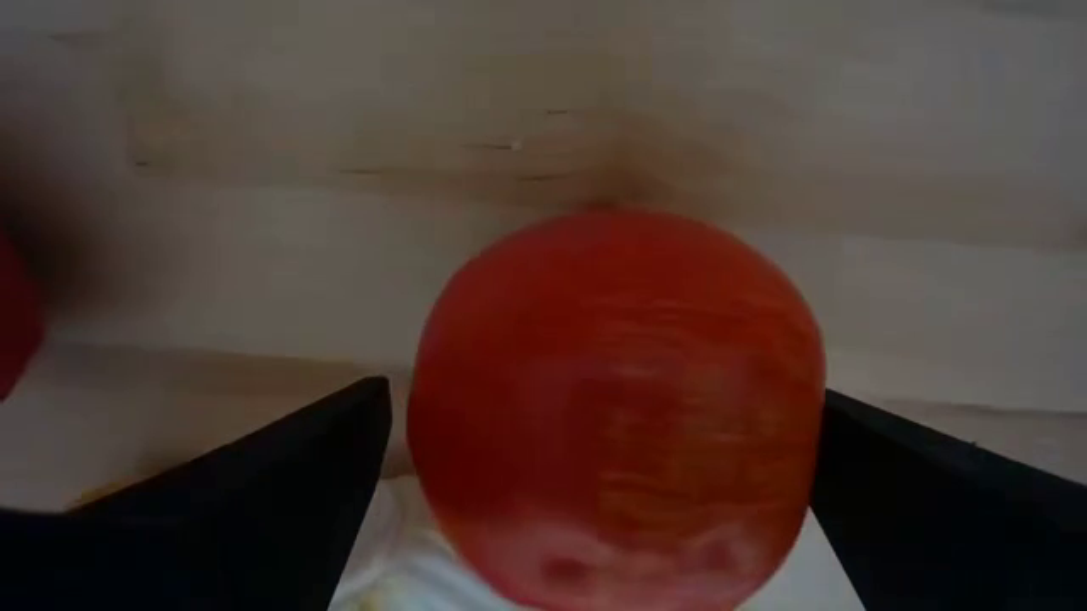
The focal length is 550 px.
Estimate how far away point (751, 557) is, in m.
0.081
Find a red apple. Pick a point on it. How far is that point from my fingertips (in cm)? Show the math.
Where the fingertips would meet: pixel (597, 406), depth ≈ 11.0 cm
Red apple: pixel (620, 408), depth ≈ 7.2 cm
Ahead = object depth − fingertip depth = 7.2 − 11.0 = -3.8 cm
Right of the fingertips ≈ 0.0 cm
Down from the fingertips ≈ -0.6 cm
Distance = √(ahead² + right² + down²) = √((-3.8)² + 0.0² + (-0.6)²) = 3.8 cm
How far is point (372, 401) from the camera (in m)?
0.095
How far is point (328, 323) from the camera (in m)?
0.141
